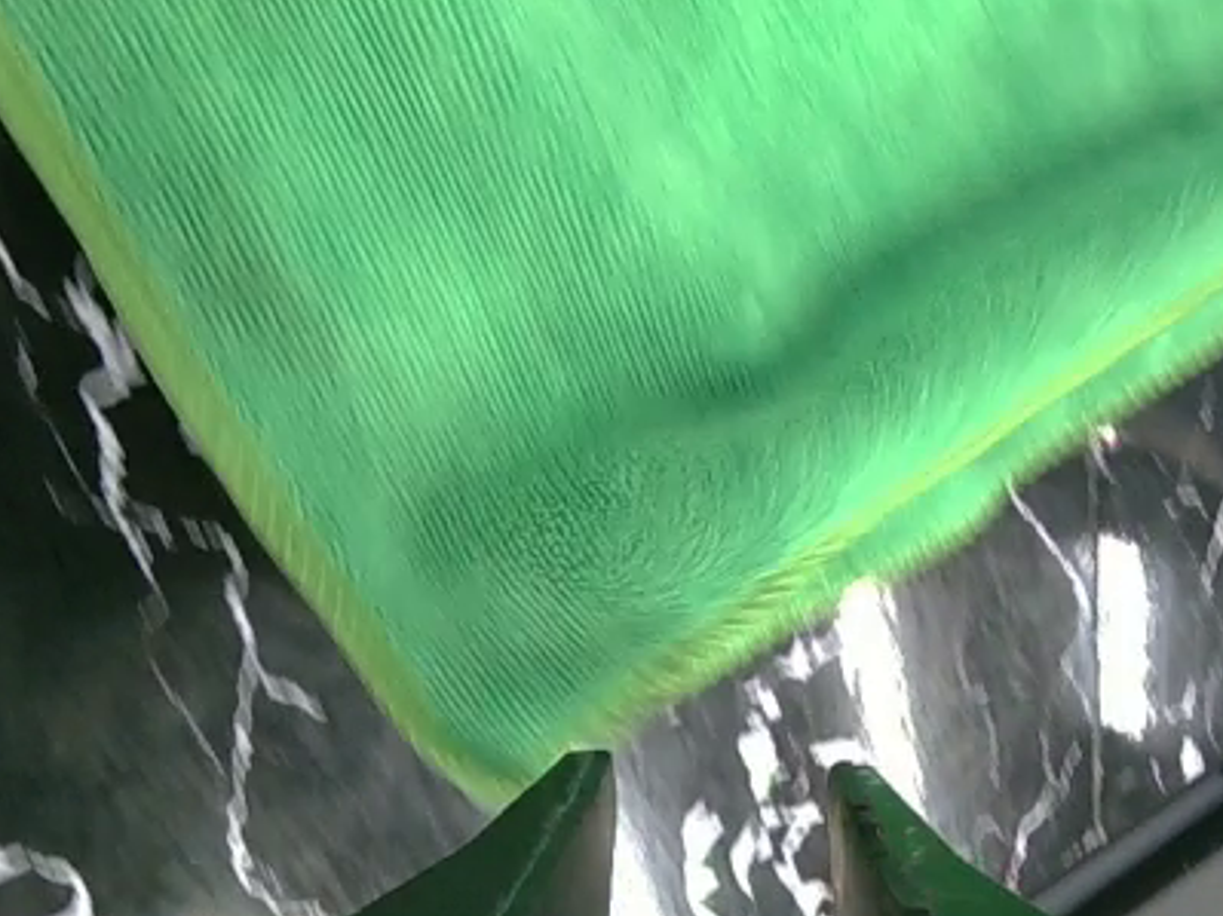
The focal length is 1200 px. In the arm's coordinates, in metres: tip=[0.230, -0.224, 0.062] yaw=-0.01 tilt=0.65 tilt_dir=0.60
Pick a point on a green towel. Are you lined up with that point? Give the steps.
Green towel: pixel (617, 264)
Where the gripper would land if lowered vertically: (577, 641)
Gap right in the picture: about 0.010 m
Gap up in the picture: about 0.054 m
Picture right, in the arm's axes = (cos(yaw), sin(yaw)) = (cos(-0.01), sin(-0.01)) = (1.000, -0.010)
Picture up, in the arm's axes = (-sin(yaw), cos(yaw)) = (0.010, 1.000)
Move = gap right * picture right + gap up * picture up = 0.010 * (1.000, -0.010) + 0.054 * (0.010, 1.000) = (0.011, 0.054) m
Target = tip + move = (0.230, -0.224) + (0.011, 0.054) = (0.241, -0.170) m
Distance to move = sqrt(0.011^2 + 0.054^2) = 0.055 m
Lined up (within 0.02 m)? 0.055 >= 0.02, so no
